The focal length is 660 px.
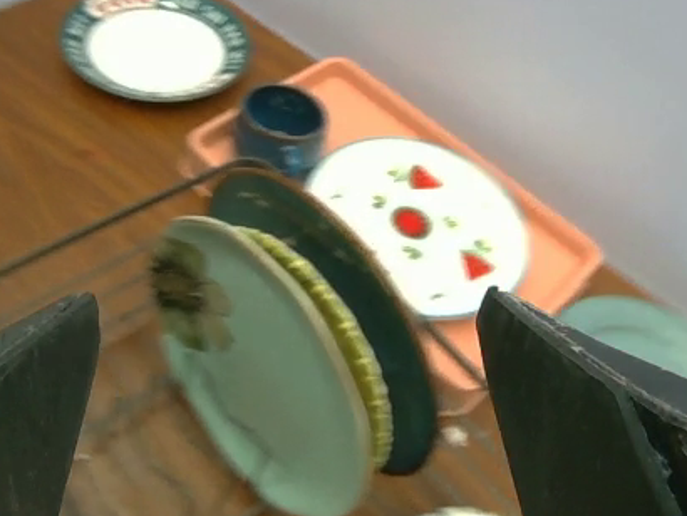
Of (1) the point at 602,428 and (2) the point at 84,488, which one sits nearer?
(1) the point at 602,428

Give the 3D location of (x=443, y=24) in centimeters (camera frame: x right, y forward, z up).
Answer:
(9.5, 63.3, 22.6)

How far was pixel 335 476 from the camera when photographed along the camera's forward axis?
359 mm

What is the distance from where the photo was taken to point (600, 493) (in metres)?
0.096

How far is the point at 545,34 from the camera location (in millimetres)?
578

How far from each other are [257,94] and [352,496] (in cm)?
36.1

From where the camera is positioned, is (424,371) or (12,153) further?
(12,153)

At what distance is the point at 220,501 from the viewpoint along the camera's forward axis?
0.444 m

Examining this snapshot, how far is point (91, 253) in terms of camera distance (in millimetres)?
533

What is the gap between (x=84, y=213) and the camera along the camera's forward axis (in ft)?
1.817

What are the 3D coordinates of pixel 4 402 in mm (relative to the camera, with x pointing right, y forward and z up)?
(-53, 99, -22)

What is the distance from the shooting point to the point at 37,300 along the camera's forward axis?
1.630 feet

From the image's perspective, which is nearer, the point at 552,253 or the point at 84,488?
the point at 84,488

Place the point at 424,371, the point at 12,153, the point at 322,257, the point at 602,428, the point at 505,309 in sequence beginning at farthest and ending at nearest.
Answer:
the point at 12,153, the point at 322,257, the point at 424,371, the point at 505,309, the point at 602,428

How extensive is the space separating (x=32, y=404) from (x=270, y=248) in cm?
24.0

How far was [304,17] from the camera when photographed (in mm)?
733

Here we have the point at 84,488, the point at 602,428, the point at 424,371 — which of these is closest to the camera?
the point at 602,428

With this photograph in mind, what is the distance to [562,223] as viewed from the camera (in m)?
0.631

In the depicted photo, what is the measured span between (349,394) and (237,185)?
15.3 centimetres

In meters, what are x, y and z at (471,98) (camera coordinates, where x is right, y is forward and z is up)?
(0.127, 0.661, 0.160)

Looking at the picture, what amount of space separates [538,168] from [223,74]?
1.099 ft

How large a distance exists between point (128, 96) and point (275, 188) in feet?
1.086

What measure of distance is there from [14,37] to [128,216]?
0.273m
